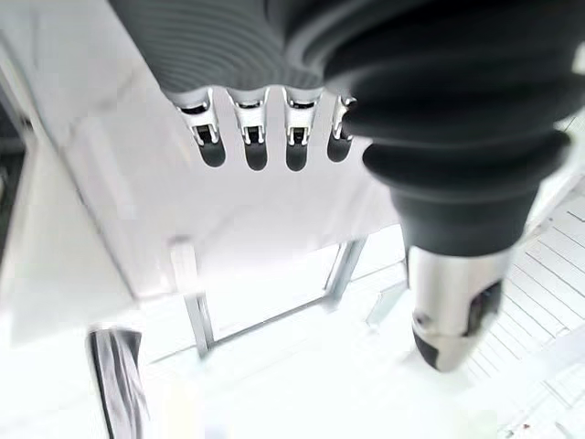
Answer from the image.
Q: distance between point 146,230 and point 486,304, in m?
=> 0.800
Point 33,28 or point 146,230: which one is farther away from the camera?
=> point 146,230
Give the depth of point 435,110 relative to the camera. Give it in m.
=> 0.047
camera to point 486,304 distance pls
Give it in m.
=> 0.061
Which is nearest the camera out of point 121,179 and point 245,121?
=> point 245,121
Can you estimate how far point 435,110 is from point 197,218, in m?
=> 0.794
